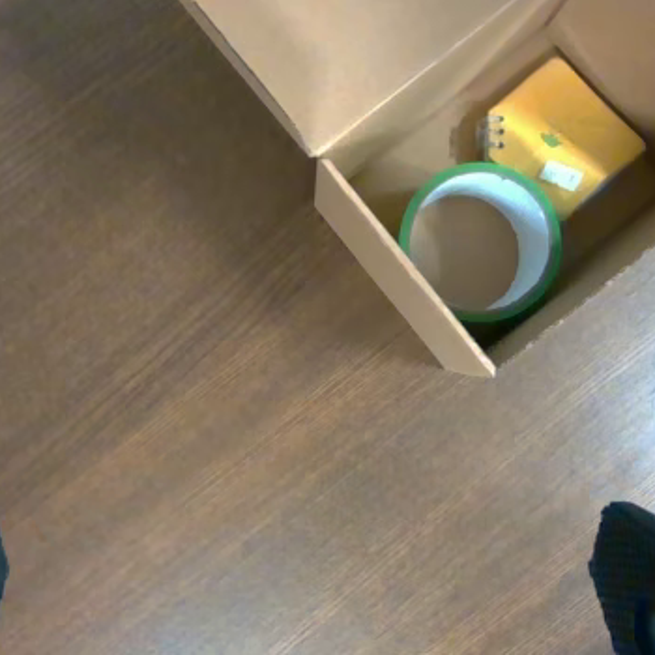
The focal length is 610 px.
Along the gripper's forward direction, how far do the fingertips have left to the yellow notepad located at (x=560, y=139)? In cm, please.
about 30.1 cm
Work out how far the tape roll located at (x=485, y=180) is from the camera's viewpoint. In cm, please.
about 34.8 cm
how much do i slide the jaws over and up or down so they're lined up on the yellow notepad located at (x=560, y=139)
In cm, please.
15.1 cm right and 1.0 cm up
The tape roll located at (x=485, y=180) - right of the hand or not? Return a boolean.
true
